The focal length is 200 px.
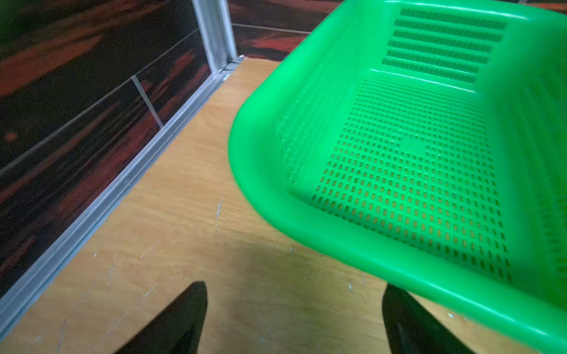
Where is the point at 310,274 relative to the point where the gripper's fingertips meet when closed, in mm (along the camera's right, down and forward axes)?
(15, 20, 61)

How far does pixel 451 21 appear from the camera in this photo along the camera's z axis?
0.255m

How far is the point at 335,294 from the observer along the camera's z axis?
149 mm

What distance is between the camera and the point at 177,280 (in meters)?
0.156

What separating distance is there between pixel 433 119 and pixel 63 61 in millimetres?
436

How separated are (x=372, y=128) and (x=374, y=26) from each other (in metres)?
0.151

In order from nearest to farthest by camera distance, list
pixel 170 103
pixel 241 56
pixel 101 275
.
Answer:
pixel 101 275 → pixel 170 103 → pixel 241 56

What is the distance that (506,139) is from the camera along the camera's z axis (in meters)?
0.233

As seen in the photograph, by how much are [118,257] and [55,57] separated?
213mm

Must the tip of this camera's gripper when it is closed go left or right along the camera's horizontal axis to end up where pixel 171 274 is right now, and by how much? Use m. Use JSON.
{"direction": "left", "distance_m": 0.095}

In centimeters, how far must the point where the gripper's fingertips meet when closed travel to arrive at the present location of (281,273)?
6.5

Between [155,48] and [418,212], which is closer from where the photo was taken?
[418,212]

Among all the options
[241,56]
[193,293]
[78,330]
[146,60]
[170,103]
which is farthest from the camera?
[241,56]

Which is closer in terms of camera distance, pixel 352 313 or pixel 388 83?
pixel 352 313

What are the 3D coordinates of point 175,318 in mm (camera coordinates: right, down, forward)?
(-42, 48, 72)

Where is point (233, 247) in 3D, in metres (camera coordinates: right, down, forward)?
(-0.049, 0.054, 0.169)

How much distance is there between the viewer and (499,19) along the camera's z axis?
0.773ft

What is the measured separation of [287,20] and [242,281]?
378 mm

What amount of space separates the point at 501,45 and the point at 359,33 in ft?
0.566

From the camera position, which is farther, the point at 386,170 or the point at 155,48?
the point at 155,48

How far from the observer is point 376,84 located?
0.310 m

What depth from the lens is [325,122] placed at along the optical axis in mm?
235

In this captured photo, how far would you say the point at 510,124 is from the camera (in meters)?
0.238

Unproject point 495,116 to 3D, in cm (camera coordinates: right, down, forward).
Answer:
(26.9, -7.8, 26.0)

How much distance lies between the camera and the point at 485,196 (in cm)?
19.4

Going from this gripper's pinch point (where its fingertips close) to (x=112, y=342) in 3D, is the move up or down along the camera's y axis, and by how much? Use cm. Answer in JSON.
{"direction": "down", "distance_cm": 5.3}

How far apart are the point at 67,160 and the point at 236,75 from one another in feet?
0.807
